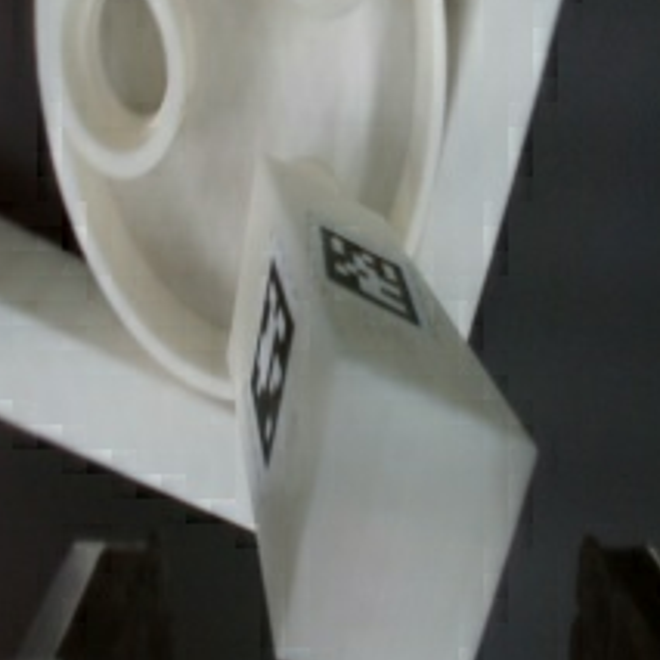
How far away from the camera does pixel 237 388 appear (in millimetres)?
135

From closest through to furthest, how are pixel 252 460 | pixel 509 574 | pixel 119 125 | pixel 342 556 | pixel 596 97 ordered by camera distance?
pixel 342 556
pixel 252 460
pixel 119 125
pixel 596 97
pixel 509 574

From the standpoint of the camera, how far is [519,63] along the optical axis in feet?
0.43

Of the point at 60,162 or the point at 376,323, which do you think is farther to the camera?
the point at 60,162

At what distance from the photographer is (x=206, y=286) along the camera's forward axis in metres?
0.16

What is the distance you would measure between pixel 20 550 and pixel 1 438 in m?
0.03

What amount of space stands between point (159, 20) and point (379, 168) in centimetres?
6.8

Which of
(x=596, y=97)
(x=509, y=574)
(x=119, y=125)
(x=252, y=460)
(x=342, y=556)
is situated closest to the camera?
(x=342, y=556)

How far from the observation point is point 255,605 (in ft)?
0.66

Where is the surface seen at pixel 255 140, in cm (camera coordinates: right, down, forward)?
(-2.3, -3.3, 15.2)

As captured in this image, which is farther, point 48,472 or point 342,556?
point 48,472

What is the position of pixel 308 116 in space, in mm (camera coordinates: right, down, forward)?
(-7, -37, 152)

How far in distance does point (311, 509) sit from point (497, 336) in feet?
0.39

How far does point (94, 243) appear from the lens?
135mm

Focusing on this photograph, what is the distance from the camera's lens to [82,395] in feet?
0.47

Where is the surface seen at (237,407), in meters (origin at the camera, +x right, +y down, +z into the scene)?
(-0.025, 0.012, 0.133)

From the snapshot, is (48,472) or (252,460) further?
(48,472)

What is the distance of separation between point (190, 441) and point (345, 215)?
6.1 cm

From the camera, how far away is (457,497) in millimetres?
85

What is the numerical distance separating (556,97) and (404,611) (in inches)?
4.76

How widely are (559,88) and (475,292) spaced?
0.179 feet

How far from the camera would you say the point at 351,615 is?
0.288 ft

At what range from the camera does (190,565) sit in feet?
0.63
